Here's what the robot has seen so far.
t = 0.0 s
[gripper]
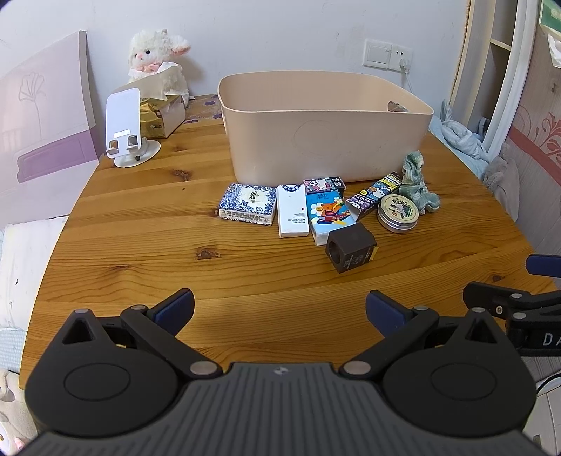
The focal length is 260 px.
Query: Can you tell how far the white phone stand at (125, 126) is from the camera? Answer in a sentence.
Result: I'd say 34.9 cm.
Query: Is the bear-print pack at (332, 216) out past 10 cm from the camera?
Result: Yes.
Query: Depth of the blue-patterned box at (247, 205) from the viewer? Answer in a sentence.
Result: It's about 29.2 cm away.
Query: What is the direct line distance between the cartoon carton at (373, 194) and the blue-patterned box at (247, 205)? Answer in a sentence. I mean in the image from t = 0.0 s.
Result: It's about 15.4 cm.
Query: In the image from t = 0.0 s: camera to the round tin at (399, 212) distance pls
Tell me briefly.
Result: About 29.2 cm.
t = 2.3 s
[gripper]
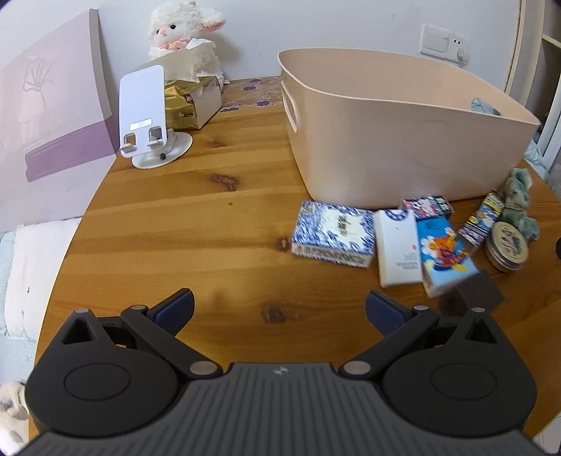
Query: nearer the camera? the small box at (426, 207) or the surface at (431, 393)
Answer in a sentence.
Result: That's the surface at (431, 393).
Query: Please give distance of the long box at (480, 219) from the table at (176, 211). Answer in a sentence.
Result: I'd say 30.8 cm.
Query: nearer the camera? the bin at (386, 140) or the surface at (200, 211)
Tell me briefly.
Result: The bin at (386, 140).
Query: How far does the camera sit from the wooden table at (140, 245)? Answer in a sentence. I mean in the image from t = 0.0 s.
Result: It's roughly 27.5 cm from the lens.
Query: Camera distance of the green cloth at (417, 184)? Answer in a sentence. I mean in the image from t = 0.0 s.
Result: The green cloth at (417, 184) sits about 30.9 cm away.
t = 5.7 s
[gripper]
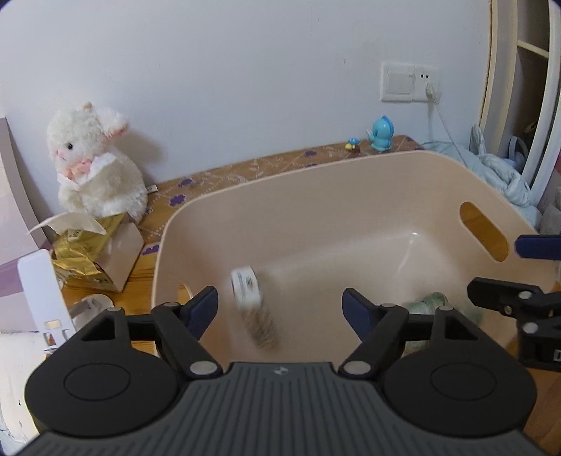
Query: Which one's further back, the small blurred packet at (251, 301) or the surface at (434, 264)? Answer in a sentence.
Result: I'd go with the surface at (434, 264).
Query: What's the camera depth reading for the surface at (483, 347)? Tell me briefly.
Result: About 5.5 cm from the camera.
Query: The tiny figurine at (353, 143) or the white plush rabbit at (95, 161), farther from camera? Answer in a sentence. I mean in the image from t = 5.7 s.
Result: The tiny figurine is the more distant one.
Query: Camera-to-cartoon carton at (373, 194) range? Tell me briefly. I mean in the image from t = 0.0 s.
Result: Roughly 31.0 cm from the viewpoint.
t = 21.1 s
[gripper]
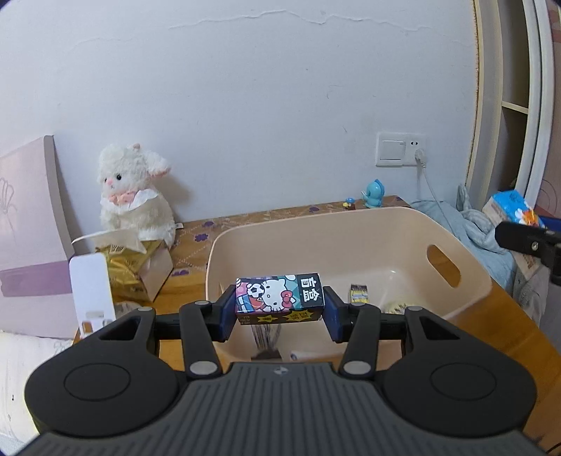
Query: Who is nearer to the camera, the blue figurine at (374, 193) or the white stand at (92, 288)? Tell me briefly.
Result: the white stand
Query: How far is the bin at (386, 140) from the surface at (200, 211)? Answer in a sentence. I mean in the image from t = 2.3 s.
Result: I'd say 18.3 cm.
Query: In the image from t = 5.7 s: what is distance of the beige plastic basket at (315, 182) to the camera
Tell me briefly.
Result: Roughly 24.4 cm from the viewpoint.
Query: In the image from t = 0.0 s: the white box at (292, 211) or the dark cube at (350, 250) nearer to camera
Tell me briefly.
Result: Looks like the dark cube.
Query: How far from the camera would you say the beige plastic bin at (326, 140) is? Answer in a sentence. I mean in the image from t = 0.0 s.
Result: I'd say 29.2 cm.
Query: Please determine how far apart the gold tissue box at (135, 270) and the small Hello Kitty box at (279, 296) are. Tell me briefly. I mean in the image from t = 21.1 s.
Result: ~29.5 cm
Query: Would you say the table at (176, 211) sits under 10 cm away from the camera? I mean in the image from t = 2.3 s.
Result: No.
